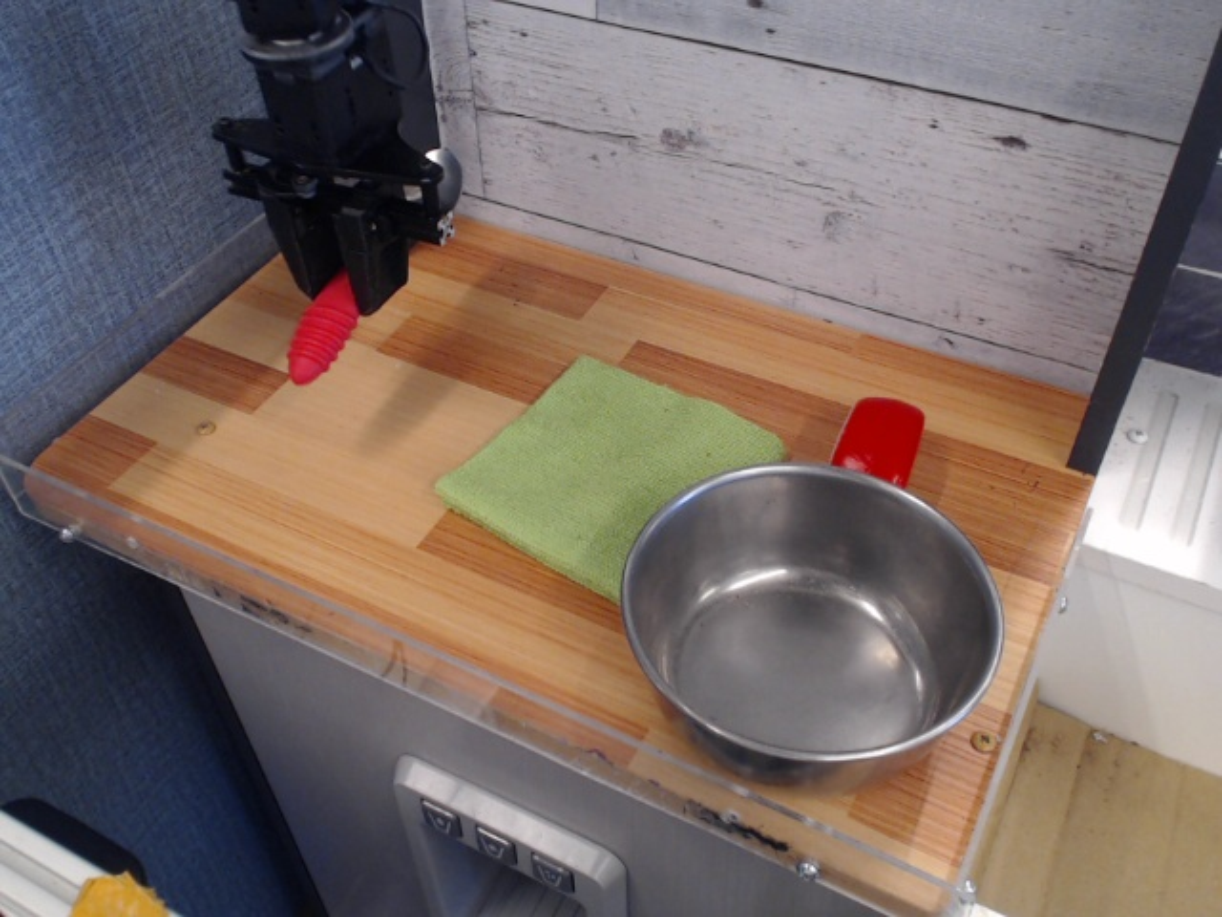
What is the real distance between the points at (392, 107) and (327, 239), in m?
0.062
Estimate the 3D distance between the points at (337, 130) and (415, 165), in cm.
3.0
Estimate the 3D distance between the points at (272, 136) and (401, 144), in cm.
5.2
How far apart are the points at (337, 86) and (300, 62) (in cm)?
2.1
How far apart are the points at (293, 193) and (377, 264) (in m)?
0.043
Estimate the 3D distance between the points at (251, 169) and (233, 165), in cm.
0.7
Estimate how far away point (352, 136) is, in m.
0.427
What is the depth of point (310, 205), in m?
0.452
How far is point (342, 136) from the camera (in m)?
0.422
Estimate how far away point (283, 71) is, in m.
0.404
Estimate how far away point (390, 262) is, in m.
0.466
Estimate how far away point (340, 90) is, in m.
0.414
